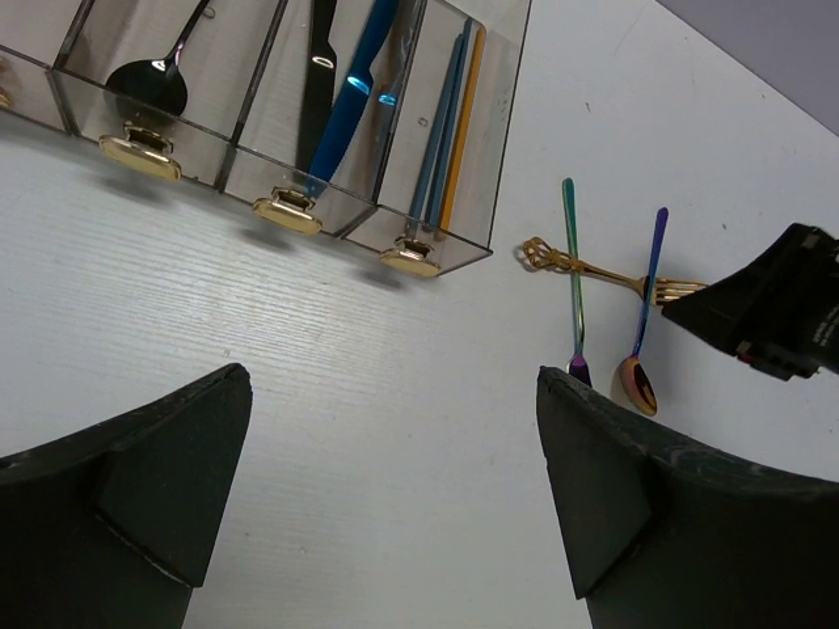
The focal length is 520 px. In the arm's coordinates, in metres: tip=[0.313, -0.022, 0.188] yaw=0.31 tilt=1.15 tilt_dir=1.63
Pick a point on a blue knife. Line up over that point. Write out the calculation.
Blue knife: pixel (354, 98)
Going straight down, the gripper lands at: (259, 401)
Offset right in the picture ≈ 0.048 m
Offset up in the picture ≈ 0.204 m
Picture right, in the arm's axes = (cos(yaw), sin(yaw)) = (cos(0.31), sin(0.31)) = (0.952, 0.305)
Picture up, in the arm's axes = (-sin(yaw), cos(yaw)) = (-0.305, 0.952)
Move = offset right * picture right + offset up * picture up = 0.048 * (0.952, 0.305) + 0.204 * (-0.305, 0.952) = (-0.017, 0.209) m
Target = tip + move = (0.313, -0.022) + (-0.017, 0.209) = (0.296, 0.187) m
Length of the move = sqrt((-0.017)^2 + 0.209^2) = 0.210 m
Lined up before the move (within 0.02 m)? 0.210 >= 0.02, so no
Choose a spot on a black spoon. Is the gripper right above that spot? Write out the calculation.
Black spoon: pixel (147, 81)
Going straight down, the gripper lands at: (259, 401)
Offset right in the picture ≈ -0.077 m
Offset up in the picture ≈ 0.175 m
Picture right, in the arm's axes = (cos(yaw), sin(yaw)) = (cos(0.31), sin(0.31)) = (0.952, 0.305)
Picture up, in the arm's axes = (-sin(yaw), cos(yaw)) = (-0.305, 0.952)
Move = offset right * picture right + offset up * picture up = -0.077 * (0.952, 0.305) + 0.175 * (-0.305, 0.952) = (-0.127, 0.143) m
Target = tip + move = (0.313, -0.022) + (-0.127, 0.143) = (0.186, 0.121) m
Length of the move = sqrt((-0.127)^2 + 0.143^2) = 0.191 m
Lined up (within 0.02 m)? 0.191 >= 0.02, so no
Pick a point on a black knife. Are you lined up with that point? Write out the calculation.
Black knife: pixel (316, 92)
Going straight down, the gripper lands at: (259, 401)
Offset right in the picture ≈ 0.022 m
Offset up in the picture ≈ 0.204 m
Picture right, in the arm's axes = (cos(yaw), sin(yaw)) = (cos(0.31), sin(0.31)) = (0.952, 0.305)
Picture up, in the arm's axes = (-sin(yaw), cos(yaw)) = (-0.305, 0.952)
Move = offset right * picture right + offset up * picture up = 0.022 * (0.952, 0.305) + 0.204 * (-0.305, 0.952) = (-0.041, 0.201) m
Target = tip + move = (0.313, -0.022) + (-0.041, 0.201) = (0.272, 0.179) m
Length of the move = sqrt((-0.041)^2 + 0.201^2) = 0.205 m
Lined up (within 0.02 m)? 0.205 >= 0.02, so no
